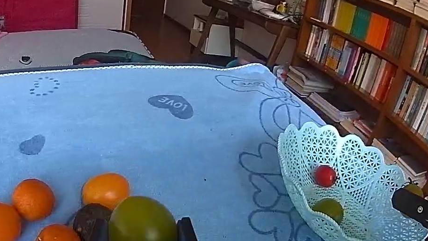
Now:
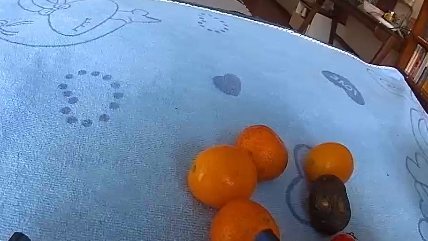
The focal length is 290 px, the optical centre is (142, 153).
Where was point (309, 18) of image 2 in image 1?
[206, 31]
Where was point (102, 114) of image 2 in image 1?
out of view
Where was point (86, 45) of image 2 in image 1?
out of view
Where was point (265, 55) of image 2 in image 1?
[85, 103]
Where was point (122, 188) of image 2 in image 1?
out of view
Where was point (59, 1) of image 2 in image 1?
out of view
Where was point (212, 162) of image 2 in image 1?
out of view
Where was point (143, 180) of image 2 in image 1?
out of view
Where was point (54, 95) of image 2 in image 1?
out of view
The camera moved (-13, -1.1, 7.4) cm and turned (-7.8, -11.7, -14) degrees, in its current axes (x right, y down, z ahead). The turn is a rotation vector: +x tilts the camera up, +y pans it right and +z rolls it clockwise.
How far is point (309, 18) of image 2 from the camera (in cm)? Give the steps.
Same point in image 1: (206, 31)
Lens distortion: too large to triangulate
Depth by eye ≈ 221.3 cm
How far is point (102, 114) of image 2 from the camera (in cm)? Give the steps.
Same point in image 1: out of view, so can't triangulate
Depth by eye ≈ 20.4 cm
